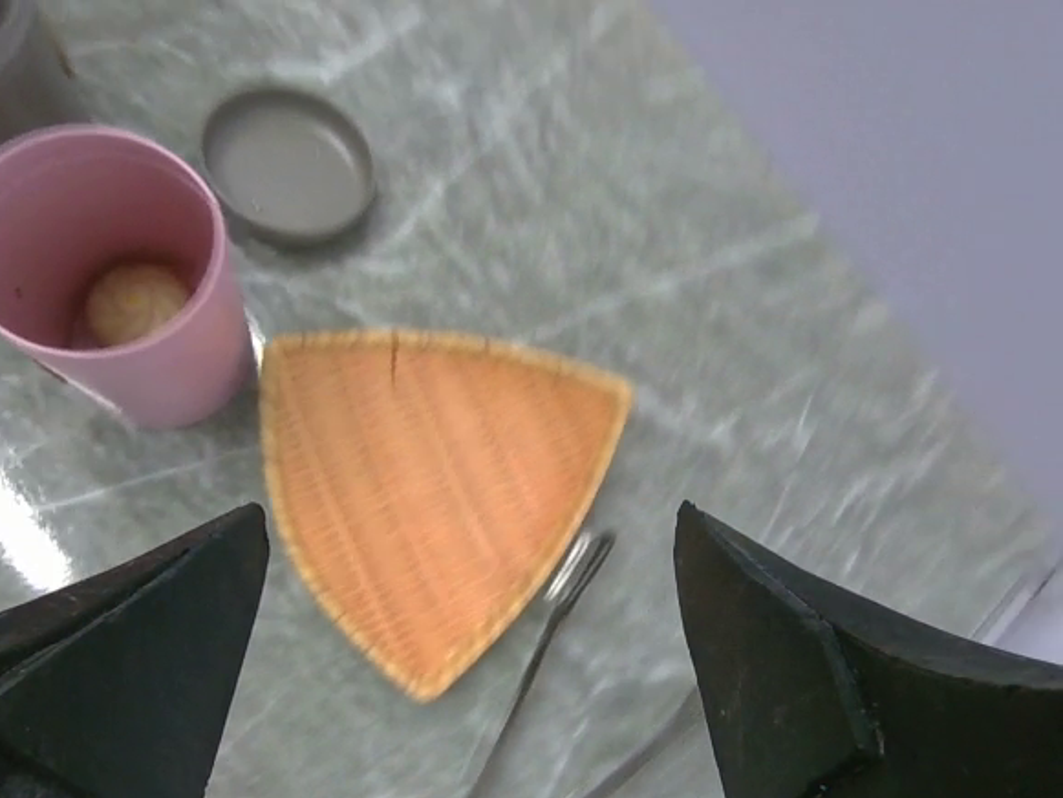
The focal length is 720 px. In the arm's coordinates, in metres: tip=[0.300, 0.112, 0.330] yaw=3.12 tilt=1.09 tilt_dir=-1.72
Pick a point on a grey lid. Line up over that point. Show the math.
Grey lid: at (288, 160)
Going straight down, the gripper lands at: (367, 559)
Offset right in the image ≈ -0.064 m
Offset up in the image ≈ 0.265 m
Image right, in the arm's axes = (cos(yaw), sin(yaw)) = (cos(3.12), sin(3.12)) = (-1.000, 0.022)
Image up, in the arm's axes = (-sin(yaw), cos(yaw)) = (-0.022, -1.000)
Move = offset right × image right + offset up × image up = -0.064 × (-1.000, 0.022) + 0.265 × (-0.022, -1.000) = (0.058, -0.266) m
Goal = tip + move = (0.300, 0.112) + (0.058, -0.266) = (0.358, -0.154) m
Distance to move = √(0.058² + (-0.266)²) = 0.272 m
Already lined up (within 0.02 m)? 0.272 ≥ 0.02, so no
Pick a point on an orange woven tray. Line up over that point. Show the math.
Orange woven tray: at (438, 462)
Going straight down, the gripper lands at: (367, 559)
Offset right in the image ≈ 0.043 m
Offset up in the image ≈ 0.063 m
Image right, in the arm's axes = (cos(yaw), sin(yaw)) = (cos(3.12), sin(3.12)) = (-1.000, 0.022)
Image up, in the arm's axes = (-sin(yaw), cos(yaw)) = (-0.022, -1.000)
Move = offset right × image right + offset up × image up = 0.043 × (-1.000, 0.022) + 0.063 × (-0.022, -1.000) = (-0.044, -0.062) m
Goal = tip + move = (0.300, 0.112) + (-0.044, -0.062) = (0.256, 0.050) m
Distance to move = √((-0.044)² + (-0.062)²) = 0.076 m
Already lined up (within 0.02 m)? 0.076 ≥ 0.02, so no
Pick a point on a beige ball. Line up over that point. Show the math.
Beige ball: at (138, 297)
Going straight down, the gripper lands at: (367, 559)
Offset right in the image ≈ -0.142 m
Offset up in the image ≈ 0.150 m
Image right, in the arm's axes = (cos(yaw), sin(yaw)) = (cos(3.12), sin(3.12)) = (-1.000, 0.022)
Image up, in the arm's axes = (-sin(yaw), cos(yaw)) = (-0.022, -1.000)
Move = offset right × image right + offset up × image up = -0.142 × (-1.000, 0.022) + 0.150 × (-0.022, -1.000) = (0.139, -0.153) m
Goal = tip + move = (0.300, 0.112) + (0.139, -0.153) = (0.439, -0.041) m
Distance to move = √(0.139² + (-0.153)²) = 0.207 m
Already lined up (within 0.02 m)? 0.207 ≥ 0.02, so no
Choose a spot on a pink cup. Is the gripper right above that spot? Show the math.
Pink cup: at (64, 202)
Going straight down, the gripper lands at: (367, 559)
Offset right in the image ≈ -0.159 m
Offset up in the image ≈ 0.166 m
Image right, in the arm's axes = (cos(yaw), sin(yaw)) = (cos(3.12), sin(3.12)) = (-1.000, 0.022)
Image up, in the arm's axes = (-sin(yaw), cos(yaw)) = (-0.022, -1.000)
Move = offset right × image right + offset up × image up = -0.159 × (-1.000, 0.022) + 0.166 × (-0.022, -1.000) = (0.155, -0.169) m
Goal = tip + move = (0.300, 0.112) + (0.155, -0.169) = (0.455, -0.057) m
Distance to move = √(0.155² + (-0.169)²) = 0.229 m
Lined up (within 0.02 m)? 0.229 ≥ 0.02, so no
